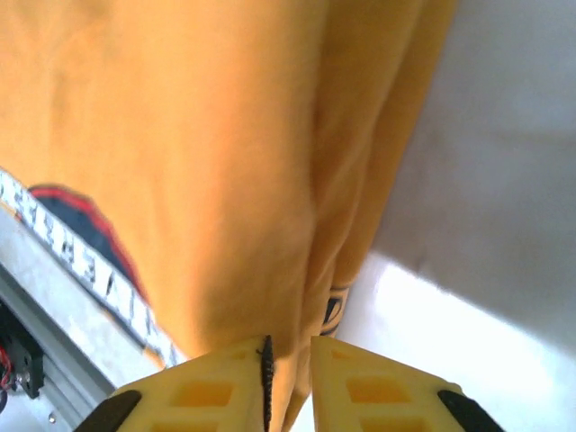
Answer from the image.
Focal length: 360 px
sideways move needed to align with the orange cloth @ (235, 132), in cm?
left 1.3

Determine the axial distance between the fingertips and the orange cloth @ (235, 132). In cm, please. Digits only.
1.4

